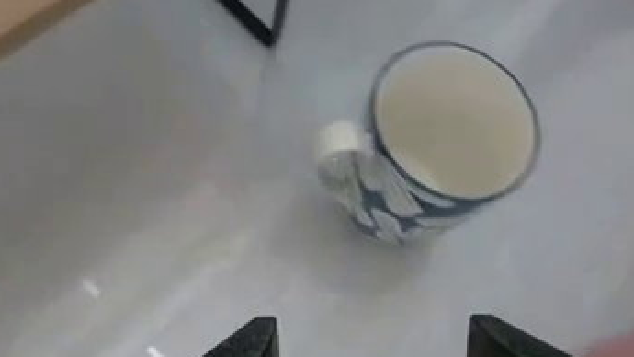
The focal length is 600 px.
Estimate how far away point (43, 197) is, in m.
0.340
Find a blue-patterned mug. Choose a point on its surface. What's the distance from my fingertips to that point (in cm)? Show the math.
Where the fingertips would meet: at (378, 349), depth ≈ 11.0 cm
Blue-patterned mug: at (414, 172), depth ≈ 27.0 cm
Forward = object depth − fingertip depth = 27.0 − 11.0 = 16.0 cm
Right of the fingertips ≈ 3.1 cm
Down from the fingertips ≈ -5.2 cm
Straight-line distance = √(forward² + right² + down²) = √(16.0² + 3.1² + (-5.2)²) = 17.1 cm
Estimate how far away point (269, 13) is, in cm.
40.5
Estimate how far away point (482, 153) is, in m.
0.282
